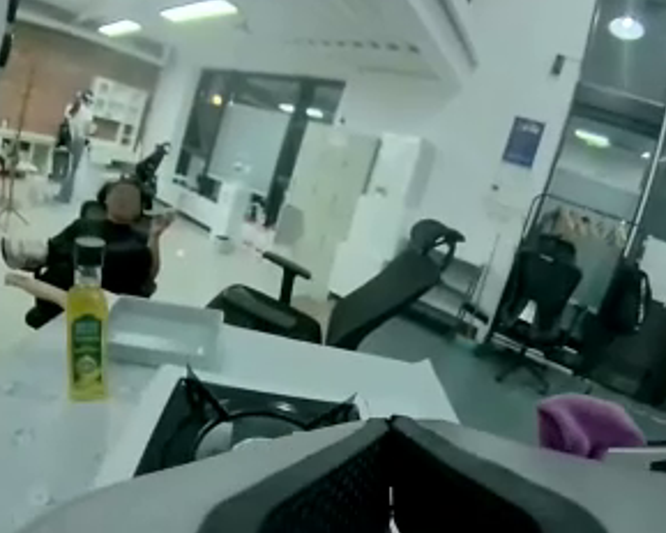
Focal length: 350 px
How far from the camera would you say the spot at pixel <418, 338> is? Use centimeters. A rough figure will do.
284
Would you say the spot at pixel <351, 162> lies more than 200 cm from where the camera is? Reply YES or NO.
YES.
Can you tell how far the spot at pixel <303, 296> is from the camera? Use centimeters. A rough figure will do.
351
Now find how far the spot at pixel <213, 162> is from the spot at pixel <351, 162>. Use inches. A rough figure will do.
115
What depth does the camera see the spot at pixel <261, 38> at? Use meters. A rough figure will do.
4.15
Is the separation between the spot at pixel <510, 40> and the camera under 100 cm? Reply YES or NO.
NO.
